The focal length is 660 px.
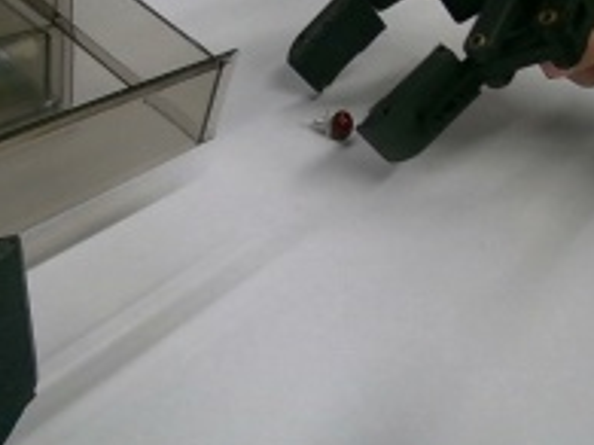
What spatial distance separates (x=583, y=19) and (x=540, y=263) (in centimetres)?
9.0

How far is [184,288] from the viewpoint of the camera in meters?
0.199

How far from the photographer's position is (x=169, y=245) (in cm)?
20.9

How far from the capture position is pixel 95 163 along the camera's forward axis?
0.534 ft

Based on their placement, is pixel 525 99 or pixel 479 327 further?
pixel 525 99

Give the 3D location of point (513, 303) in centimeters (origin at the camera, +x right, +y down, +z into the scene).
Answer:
(7.6, 2.8, 23.2)

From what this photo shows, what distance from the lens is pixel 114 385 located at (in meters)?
0.171

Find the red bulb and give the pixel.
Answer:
(342,126)

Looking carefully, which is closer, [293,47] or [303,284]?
[303,284]

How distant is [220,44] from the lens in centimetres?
30.2

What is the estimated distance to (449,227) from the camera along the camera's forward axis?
25.2 centimetres

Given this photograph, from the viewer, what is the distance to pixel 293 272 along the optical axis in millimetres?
215

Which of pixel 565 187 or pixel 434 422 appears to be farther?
pixel 565 187

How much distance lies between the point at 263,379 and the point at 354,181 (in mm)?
99

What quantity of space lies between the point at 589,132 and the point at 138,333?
0.841ft

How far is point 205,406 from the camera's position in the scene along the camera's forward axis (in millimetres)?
173

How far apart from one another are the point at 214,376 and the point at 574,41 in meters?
0.148

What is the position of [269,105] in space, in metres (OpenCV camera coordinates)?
(-0.012, -0.049, 0.278)
